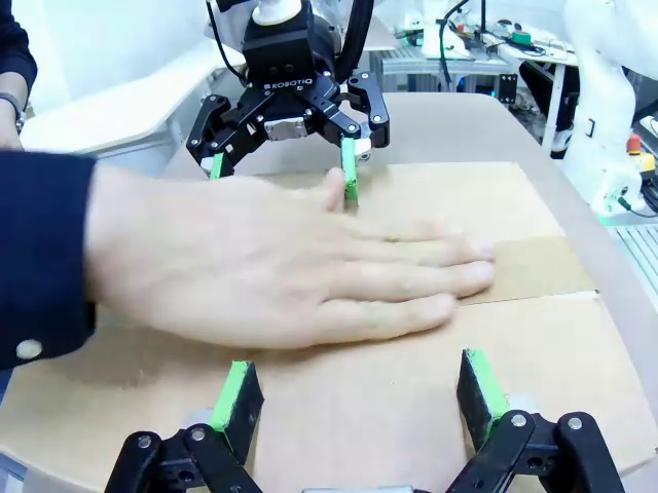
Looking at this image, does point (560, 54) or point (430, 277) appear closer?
point (430, 277)

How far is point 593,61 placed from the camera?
17.75 inches

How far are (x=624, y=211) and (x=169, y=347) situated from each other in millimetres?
766

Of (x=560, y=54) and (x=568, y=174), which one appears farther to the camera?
(x=560, y=54)

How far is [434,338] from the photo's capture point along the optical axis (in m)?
0.168

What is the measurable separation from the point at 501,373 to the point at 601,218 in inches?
24.01

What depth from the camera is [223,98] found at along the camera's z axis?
276 millimetres

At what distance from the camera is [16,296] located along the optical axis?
0.097 m

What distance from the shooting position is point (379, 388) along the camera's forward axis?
143 millimetres

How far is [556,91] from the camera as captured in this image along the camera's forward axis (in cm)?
145.3

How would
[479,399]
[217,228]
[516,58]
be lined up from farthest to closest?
[516,58] → [217,228] → [479,399]

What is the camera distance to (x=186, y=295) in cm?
13.7

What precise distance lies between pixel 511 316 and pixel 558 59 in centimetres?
172.7

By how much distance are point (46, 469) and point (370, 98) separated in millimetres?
300

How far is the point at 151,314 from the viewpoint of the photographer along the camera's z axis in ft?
0.437

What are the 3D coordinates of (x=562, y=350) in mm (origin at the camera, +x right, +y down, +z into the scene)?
(107, 45, 143)

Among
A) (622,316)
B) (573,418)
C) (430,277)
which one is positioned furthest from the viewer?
(622,316)

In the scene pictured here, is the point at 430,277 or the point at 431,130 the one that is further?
the point at 431,130

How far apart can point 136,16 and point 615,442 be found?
2.307 m

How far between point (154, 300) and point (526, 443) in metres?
0.135

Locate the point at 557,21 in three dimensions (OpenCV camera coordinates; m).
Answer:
(1.898, -1.918, 2.248)

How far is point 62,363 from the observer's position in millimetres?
159

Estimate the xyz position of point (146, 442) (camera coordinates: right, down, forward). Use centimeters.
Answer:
(-5.2, 5.4, 8.8)
